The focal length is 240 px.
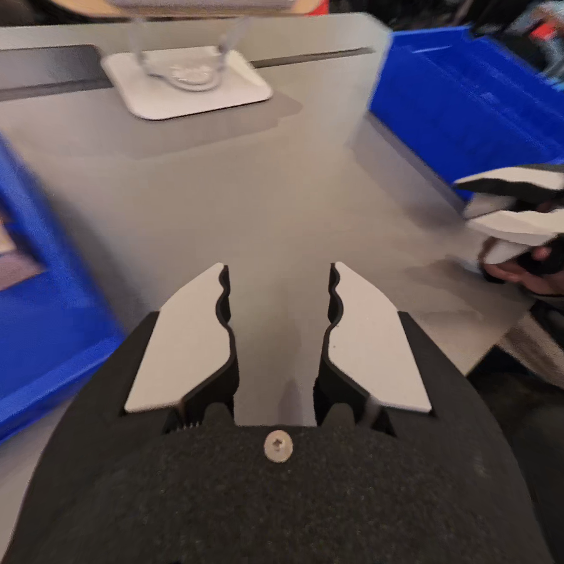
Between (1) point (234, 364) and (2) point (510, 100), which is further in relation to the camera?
(2) point (510, 100)

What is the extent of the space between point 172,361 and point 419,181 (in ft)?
1.450

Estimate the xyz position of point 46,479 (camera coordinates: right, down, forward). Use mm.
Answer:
(-47, 40, 47)

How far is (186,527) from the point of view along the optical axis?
3.9 centimetres

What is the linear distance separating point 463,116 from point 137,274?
46.0cm

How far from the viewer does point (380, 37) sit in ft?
1.958

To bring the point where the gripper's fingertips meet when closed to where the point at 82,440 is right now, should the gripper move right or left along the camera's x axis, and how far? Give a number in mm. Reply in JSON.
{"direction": "left", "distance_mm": 44}

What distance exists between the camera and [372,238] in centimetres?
31.4

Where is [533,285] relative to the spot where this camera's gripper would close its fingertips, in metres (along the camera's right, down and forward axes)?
(0.298, 0.014, 0.136)

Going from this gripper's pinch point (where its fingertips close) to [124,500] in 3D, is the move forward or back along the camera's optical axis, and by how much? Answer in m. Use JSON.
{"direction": "back", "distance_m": 0.101}

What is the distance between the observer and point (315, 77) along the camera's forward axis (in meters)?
0.461

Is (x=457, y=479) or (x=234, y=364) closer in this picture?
(x=457, y=479)

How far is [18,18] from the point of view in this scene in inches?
57.40

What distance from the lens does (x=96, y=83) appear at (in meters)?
0.347

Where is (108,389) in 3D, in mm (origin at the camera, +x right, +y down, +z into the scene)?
(-47, 29, 64)

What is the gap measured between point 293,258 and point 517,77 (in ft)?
1.690

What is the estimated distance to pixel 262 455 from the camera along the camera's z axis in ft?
0.157

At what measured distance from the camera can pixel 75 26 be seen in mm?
396

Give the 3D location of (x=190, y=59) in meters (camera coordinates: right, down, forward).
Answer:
(-0.155, -0.377, 0.400)

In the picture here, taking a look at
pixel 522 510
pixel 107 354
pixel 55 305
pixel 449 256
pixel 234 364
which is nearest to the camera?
pixel 522 510

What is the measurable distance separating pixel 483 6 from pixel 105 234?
7.951 ft

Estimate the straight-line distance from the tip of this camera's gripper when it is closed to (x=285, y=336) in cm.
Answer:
11.7

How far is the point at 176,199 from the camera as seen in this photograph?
0.287m

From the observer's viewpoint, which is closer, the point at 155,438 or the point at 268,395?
the point at 155,438

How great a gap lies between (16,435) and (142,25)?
637mm

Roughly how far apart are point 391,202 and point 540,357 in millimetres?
1399

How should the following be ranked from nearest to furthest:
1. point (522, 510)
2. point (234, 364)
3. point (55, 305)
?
1. point (522, 510)
2. point (234, 364)
3. point (55, 305)
